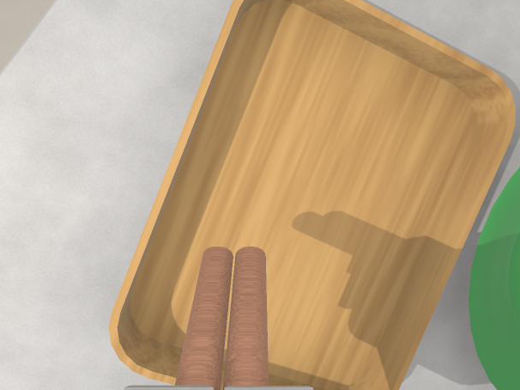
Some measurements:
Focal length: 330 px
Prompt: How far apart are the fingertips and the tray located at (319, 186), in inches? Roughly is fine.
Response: 3 inches

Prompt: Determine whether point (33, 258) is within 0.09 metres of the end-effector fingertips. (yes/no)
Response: No

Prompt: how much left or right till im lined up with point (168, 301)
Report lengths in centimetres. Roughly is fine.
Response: Left 4 centimetres

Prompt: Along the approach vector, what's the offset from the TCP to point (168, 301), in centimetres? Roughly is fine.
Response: 2 centimetres

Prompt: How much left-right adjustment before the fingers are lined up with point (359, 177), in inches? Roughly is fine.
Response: Right 3 inches

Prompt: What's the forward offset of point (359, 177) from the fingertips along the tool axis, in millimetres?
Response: 65 millimetres

